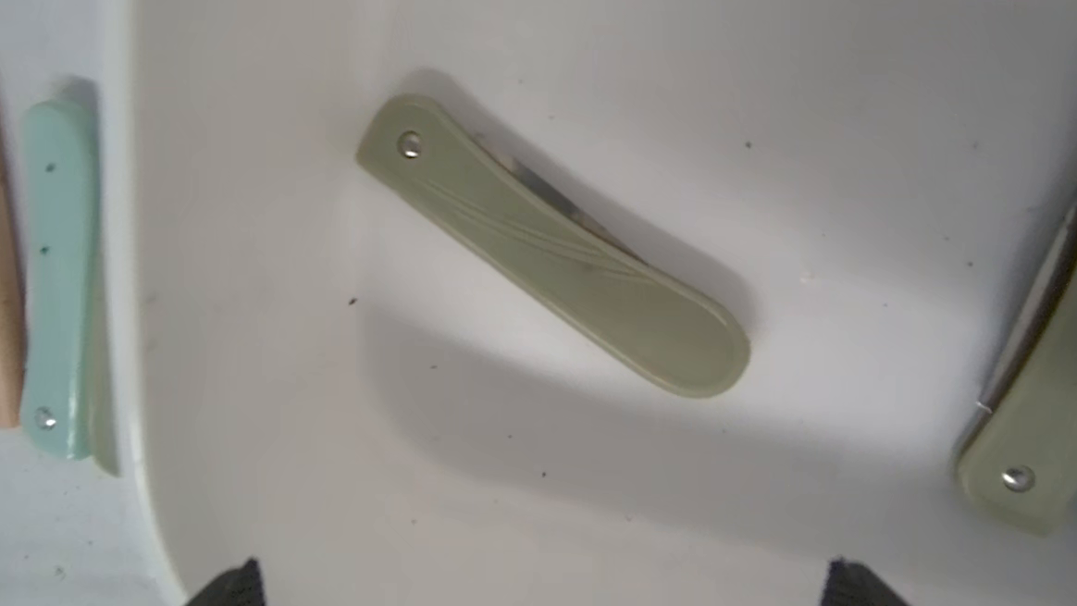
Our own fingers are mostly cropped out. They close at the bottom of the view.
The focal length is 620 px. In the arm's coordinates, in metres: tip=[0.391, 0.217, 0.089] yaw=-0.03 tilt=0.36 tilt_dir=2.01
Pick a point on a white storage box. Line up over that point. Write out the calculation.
White storage box: pixel (137, 175)
Going straight down, the gripper lands at: (590, 417)
Offset right in the image ≈ -0.068 m
Offset up in the image ≈ 0.060 m
Image right, in the arm's axes = (cos(yaw), sin(yaw)) = (cos(-0.03), sin(-0.03)) = (1.000, -0.030)
Image up, in the arm's axes = (-sin(yaw), cos(yaw)) = (0.030, 1.000)
Move = offset right × image right + offset up × image up = -0.068 × (1.000, -0.030) + 0.060 × (0.030, 1.000) = (-0.066, 0.062) m
Target = tip + move = (0.391, 0.217) + (-0.066, 0.062) = (0.325, 0.279) m
Distance to move = √((-0.066)² + 0.062²) = 0.091 m
Already lined up (within 0.02 m)? 0.091 ≥ 0.02, so no
